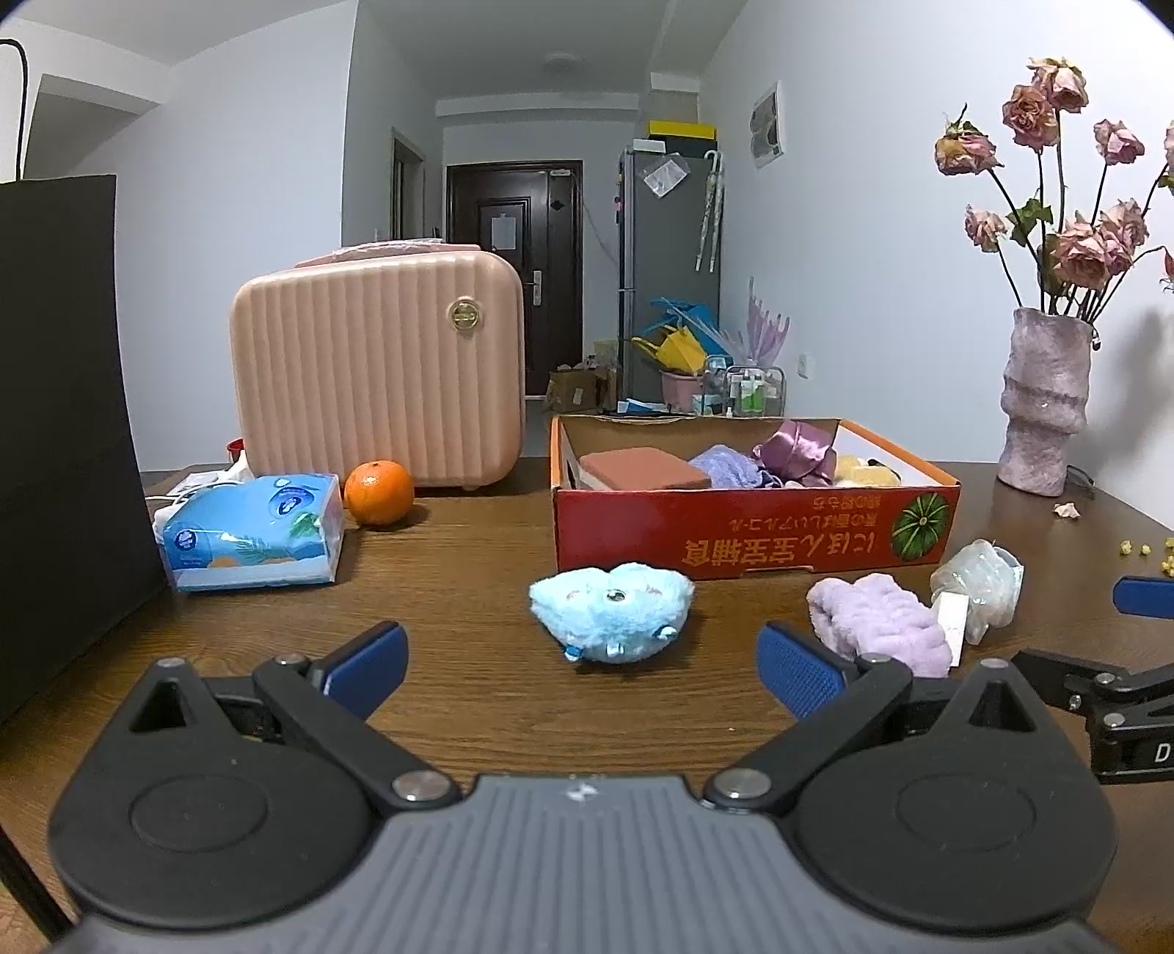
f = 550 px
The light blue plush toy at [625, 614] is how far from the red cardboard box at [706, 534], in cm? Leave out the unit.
11.0
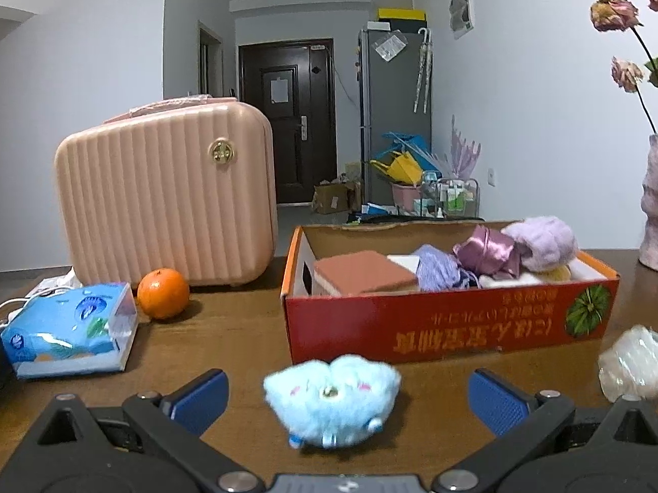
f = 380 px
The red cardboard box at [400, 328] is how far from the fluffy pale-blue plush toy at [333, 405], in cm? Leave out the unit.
10.2
